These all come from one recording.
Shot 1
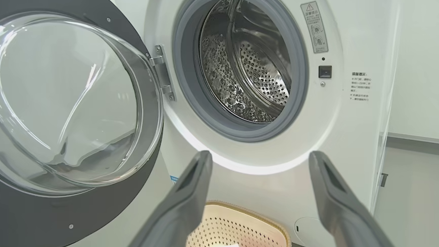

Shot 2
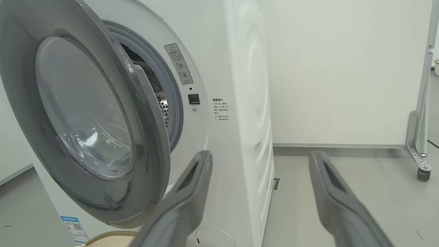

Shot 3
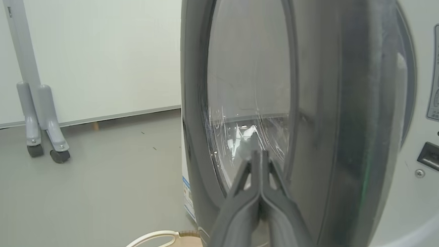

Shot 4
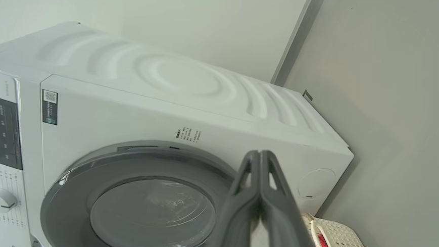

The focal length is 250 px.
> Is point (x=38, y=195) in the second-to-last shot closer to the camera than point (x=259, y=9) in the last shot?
yep
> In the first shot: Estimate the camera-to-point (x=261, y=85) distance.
22.8 in
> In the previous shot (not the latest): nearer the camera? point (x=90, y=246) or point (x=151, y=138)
point (x=90, y=246)
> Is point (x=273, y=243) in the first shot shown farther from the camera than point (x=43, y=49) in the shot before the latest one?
nope
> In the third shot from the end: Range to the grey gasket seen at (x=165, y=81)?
21.3 in
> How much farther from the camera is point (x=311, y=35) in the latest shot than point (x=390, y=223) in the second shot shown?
16.4 in
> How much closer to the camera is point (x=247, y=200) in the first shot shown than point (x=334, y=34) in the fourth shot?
10.9 in
